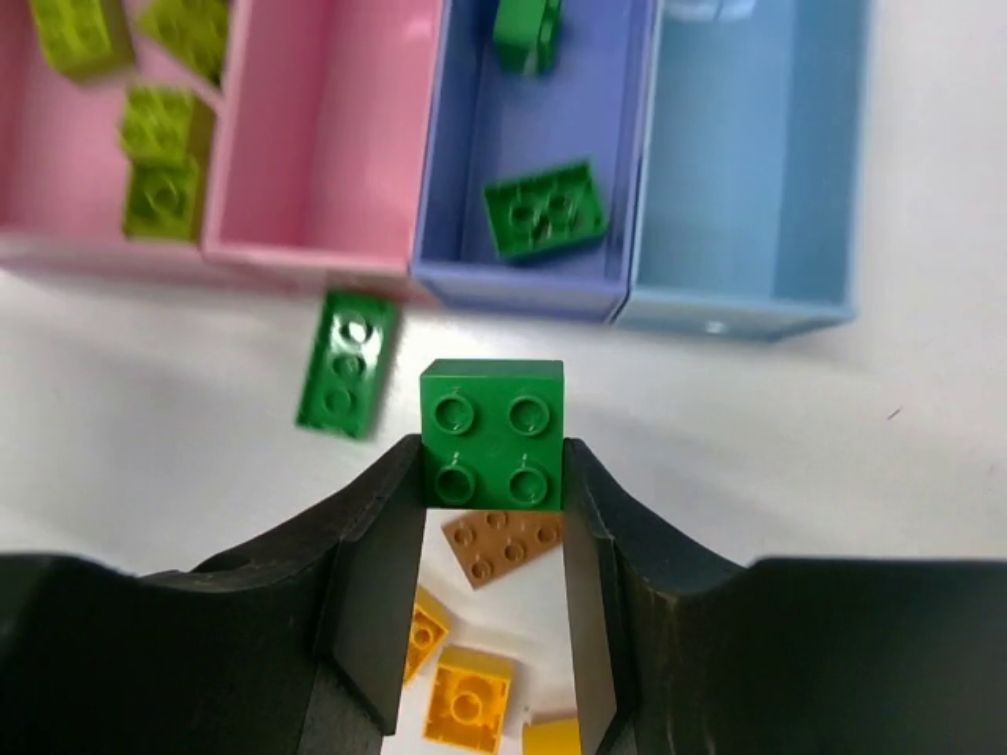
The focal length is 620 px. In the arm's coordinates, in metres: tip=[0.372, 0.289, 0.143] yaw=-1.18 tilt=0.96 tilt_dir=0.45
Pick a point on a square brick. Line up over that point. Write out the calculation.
Square brick: pixel (491, 436)
Going straight down, the gripper lands at: (493, 452)
Error right in the picture ≈ 0.002 m
Error up in the picture ≈ 0.004 m
Picture right, in the arm's axes = (cos(yaw), sin(yaw)) = (cos(-1.18), sin(-1.18)) = (0.381, -0.925)
Picture up, in the arm's axes = (-sin(yaw), cos(yaw)) = (0.925, 0.381)
Move = error right × picture right + error up × picture up = 0.002 × (0.381, -0.925) + 0.004 × (0.925, 0.381) = (0.004, 0.000) m
Goal = tip + move = (0.372, 0.289) + (0.004, 0.000) = (0.376, 0.289) m
Distance to move = √(0.004² + 0.000²) = 0.004 m
Lined up before moving (within 0.02 m)? 0.004 < 0.02, so yes
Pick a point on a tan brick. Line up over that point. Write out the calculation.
Tan brick: pixel (501, 543)
Going straight down, the gripper lands at: (493, 452)
Error right in the picture ≈ -0.011 m
Error up in the picture ≈ -0.043 m
Picture right, in the arm's axes = (cos(yaw), sin(yaw)) = (cos(-1.18), sin(-1.18)) = (0.381, -0.925)
Picture up, in the arm's axes = (-sin(yaw), cos(yaw)) = (0.925, 0.381)
Move = error right × picture right + error up × picture up = -0.011 × (0.381, -0.925) + (-0.043) × (0.925, 0.381) = (-0.044, -0.006) m
Goal = tip + move = (0.372, 0.289) + (-0.044, -0.006) = (0.328, 0.283) m
Distance to move = √((-0.044)² + (-0.006)²) = 0.044 m
Lined up before moving (within 0.02 m)? 0.044 ≥ 0.02, so no
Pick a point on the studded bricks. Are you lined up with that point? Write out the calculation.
Studded bricks: pixel (546, 213)
Going straight down, the gripper lands at: (493, 452)
Error right in the picture ≈ 0.008 m
Error up in the picture ≈ 0.094 m
Picture right, in the arm's axes = (cos(yaw), sin(yaw)) = (cos(-1.18), sin(-1.18)) = (0.381, -0.925)
Picture up, in the arm's axes = (-sin(yaw), cos(yaw)) = (0.925, 0.381)
Move = error right × picture right + error up × picture up = 0.008 × (0.381, -0.925) + 0.094 × (0.925, 0.381) = (0.090, 0.028) m
Goal = tip + move = (0.372, 0.289) + (0.090, 0.028) = (0.462, 0.317) m
Distance to move = √(0.090² + 0.028²) = 0.094 m
Lined up (within 0.02 m)? 0.094 ≥ 0.02, so no
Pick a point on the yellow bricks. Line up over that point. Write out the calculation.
Yellow bricks: pixel (469, 696)
Going straight down, the gripper lands at: (493, 452)
Error right in the picture ≈ -0.023 m
Error up in the picture ≈ -0.104 m
Picture right, in the arm's axes = (cos(yaw), sin(yaw)) = (cos(-1.18), sin(-1.18)) = (0.381, -0.925)
Picture up, in the arm's axes = (-sin(yaw), cos(yaw)) = (0.925, 0.381)
Move = error right × picture right + error up × picture up = -0.023 × (0.381, -0.925) + (-0.104) × (0.925, 0.381) = (-0.105, -0.018) m
Goal = tip + move = (0.372, 0.289) + (-0.105, -0.018) = (0.267, 0.271) m
Distance to move = √((-0.105)² + (-0.018)²) = 0.107 m
Lined up before moving (within 0.02 m)? 0.107 ≥ 0.02, so no
